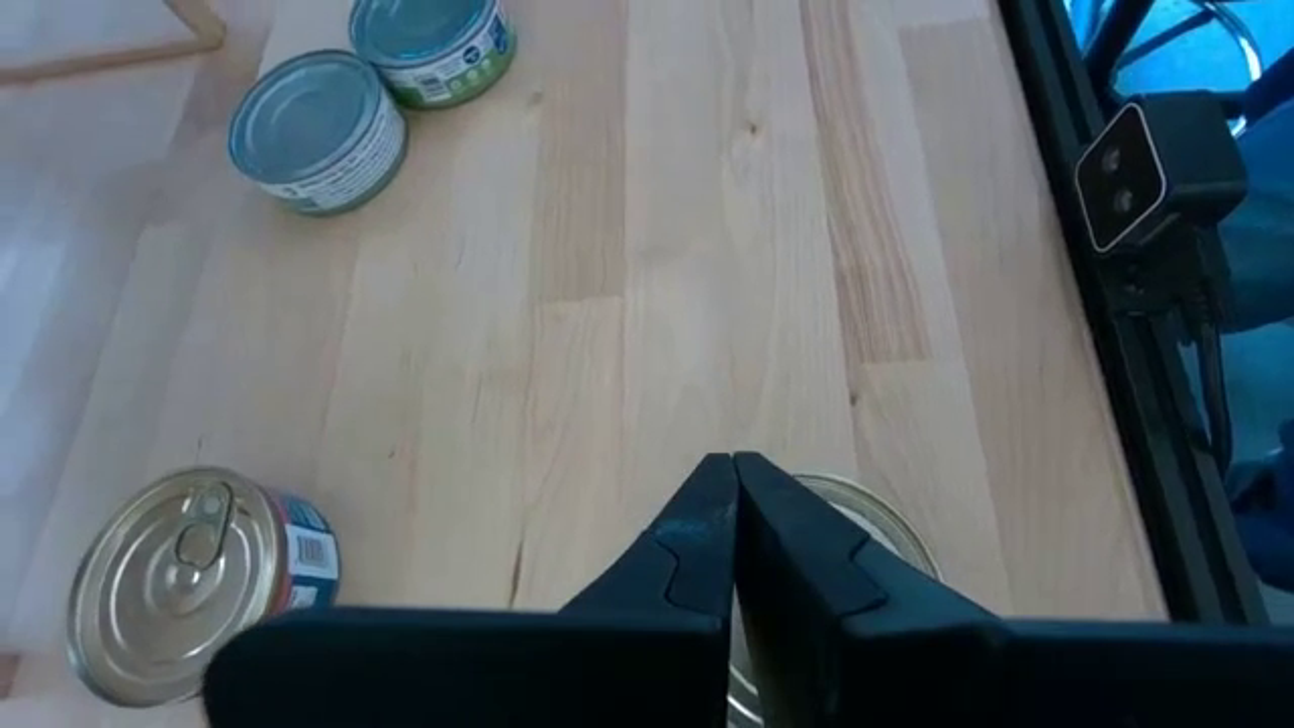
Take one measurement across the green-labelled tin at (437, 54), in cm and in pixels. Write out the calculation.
Real size ≈ 8.1 cm
Edge pixels: (358, 54), (514, 54)
Size in the image = 514 − 358 = 156 px
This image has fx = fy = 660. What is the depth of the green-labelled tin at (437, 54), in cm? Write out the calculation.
Depth = focal length × real size ÷ size in the image = 660 × 8.1 ÷ 156 = 34.3 cm
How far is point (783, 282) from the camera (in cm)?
28.7
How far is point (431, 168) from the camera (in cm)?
34.7
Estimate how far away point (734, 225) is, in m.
0.302
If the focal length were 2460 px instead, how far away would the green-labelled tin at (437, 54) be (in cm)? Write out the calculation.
Depth = focal length × real size ÷ size in the image = 2460 × 8.1 ÷ 156 = 127.7 cm
